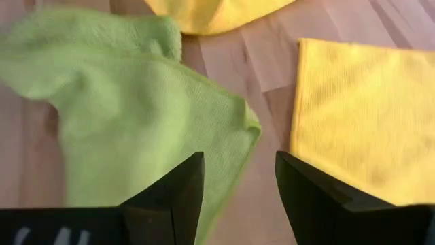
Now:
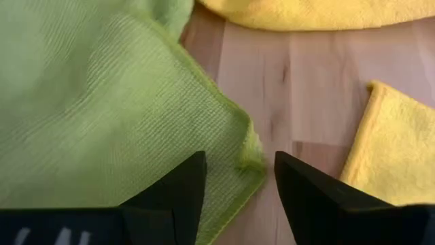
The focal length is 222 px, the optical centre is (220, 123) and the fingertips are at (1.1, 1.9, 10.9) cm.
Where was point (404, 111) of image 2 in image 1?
[321, 50]
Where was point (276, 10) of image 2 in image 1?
[226, 18]
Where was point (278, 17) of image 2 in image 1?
[229, 22]
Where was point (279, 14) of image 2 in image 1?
[228, 20]
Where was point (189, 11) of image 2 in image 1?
[180, 41]
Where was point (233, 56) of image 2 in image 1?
[211, 57]
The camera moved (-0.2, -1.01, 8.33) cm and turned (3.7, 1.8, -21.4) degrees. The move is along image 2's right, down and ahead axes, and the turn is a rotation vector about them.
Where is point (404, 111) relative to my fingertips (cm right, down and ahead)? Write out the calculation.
Same point in image 1: (321, 50)
Lens distortion: small
With the camera's turn undone = (321, 50) rotated by (-3.7, -1.8, 21.4) degrees = (328, 105)
Shift in x = 328 - 404 = -76 px
Pixels from centre = 328 - 220 = 108 px
Depth = (focal length * move right - pixels from centre * move ahead) / shift = (222 * (-0.2) - 108 * 8.33) / (-76) = (-44.4 - 899.64) / (-76) = -944.04 / (-76) = 12.4 cm
Right of the camera ≈ 10.5 cm
Down from the camera ≈ -0.7 cm
From the fingertips = (right, down, depth) - fingertips = (10.5, -0.7, 12.4) - (1.1, 1.9, 10.9) = (9.4, -2.6, 1.5) cm
Between the fingers? no
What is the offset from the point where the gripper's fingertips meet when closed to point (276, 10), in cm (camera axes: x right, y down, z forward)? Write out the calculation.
Same point in image 1: (226, 18)
Lens distortion: small
With the camera's turn undone = (226, 18) rotated by (-3.7, -1.8, 21.4) degrees = (253, 43)
Shift in y = 43 - 10 = 33 px
Pixels from centre = 43 - 123 = -80 px
Depth = (focal length * move down - pixels from centre * move ahead) / shift = (222 * (-1.01) - (-80) * 8.33) / 33 = (-224.22 - (-666.4)) / 33 = 442.18 / 33 = 13.4 cm
Right of the camera = (x - centre x) * depth / focal length = (276 - 220) * 13.4 / 222 = 3.4 cm
Down from the camera = (y - centre y) * depth / focal length = (10 - 123) * 13.4 / 222 = -6.8 cm
From the fingertips = (right, down, depth) - fingertips = (3.4, -6.8, 13.4) - (1.1, 1.9, 10.9) = (2.3, -8.7, 2.5) cm
Between the fingers? no
